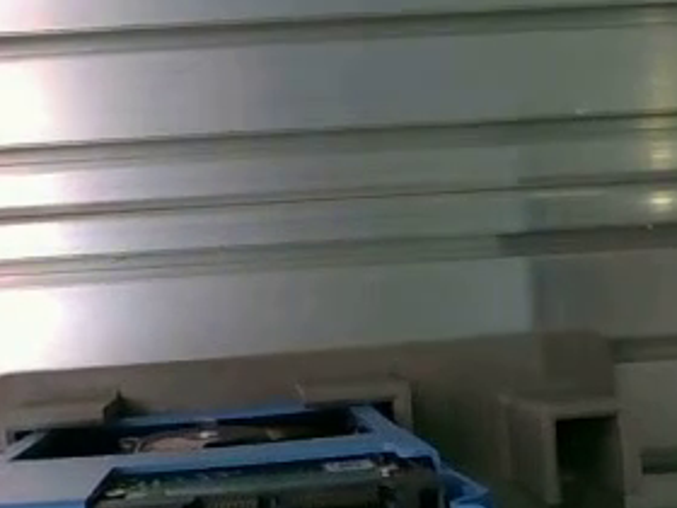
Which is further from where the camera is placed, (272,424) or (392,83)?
(392,83)

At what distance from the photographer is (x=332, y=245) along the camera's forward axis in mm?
337

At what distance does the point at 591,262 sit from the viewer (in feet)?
1.138

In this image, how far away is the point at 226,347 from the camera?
1.086ft

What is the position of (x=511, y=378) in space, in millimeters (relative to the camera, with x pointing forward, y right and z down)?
(337, 59, 43)

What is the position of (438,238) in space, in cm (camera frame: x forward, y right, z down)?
(34.2, 3.5, -0.5)

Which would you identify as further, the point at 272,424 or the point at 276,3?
the point at 276,3

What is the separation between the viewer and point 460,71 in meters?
0.344

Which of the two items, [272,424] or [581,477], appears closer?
[272,424]

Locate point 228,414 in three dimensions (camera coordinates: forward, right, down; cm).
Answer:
(30.9, -3.6, 5.2)

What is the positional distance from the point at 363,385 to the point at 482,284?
0.065 metres

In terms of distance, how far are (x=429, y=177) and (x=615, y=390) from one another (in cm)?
9.8

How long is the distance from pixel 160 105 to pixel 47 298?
0.078 meters

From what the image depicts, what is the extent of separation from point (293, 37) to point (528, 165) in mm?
94

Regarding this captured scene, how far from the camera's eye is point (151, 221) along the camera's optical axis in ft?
1.085

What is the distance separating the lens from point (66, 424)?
281 millimetres

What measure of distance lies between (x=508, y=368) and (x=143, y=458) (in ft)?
0.522

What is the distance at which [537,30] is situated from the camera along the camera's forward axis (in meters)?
0.348

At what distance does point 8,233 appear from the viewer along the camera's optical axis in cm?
32.5

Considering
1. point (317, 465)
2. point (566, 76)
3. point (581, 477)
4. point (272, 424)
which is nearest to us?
point (317, 465)

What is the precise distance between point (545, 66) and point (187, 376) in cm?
16.7

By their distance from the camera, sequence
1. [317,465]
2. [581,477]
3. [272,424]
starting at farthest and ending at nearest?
[581,477] → [272,424] → [317,465]

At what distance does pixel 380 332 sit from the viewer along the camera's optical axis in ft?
1.106
